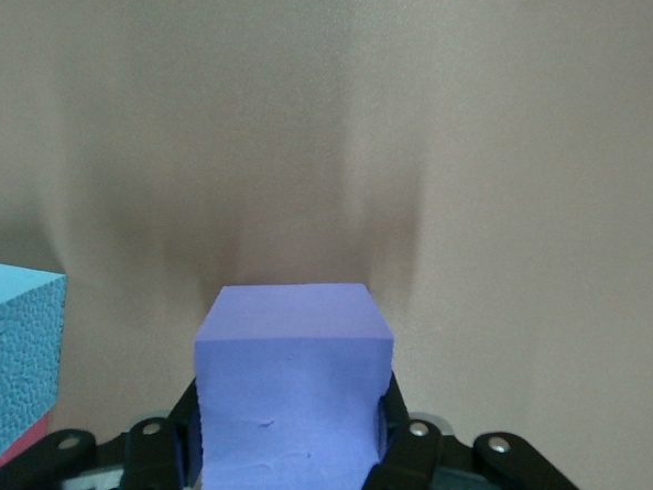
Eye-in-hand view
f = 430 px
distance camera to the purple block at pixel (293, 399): 0.128 m.
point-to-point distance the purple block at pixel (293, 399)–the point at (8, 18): 0.175 m.
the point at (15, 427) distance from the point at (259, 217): 0.122 m.
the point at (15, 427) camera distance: 0.159 m.
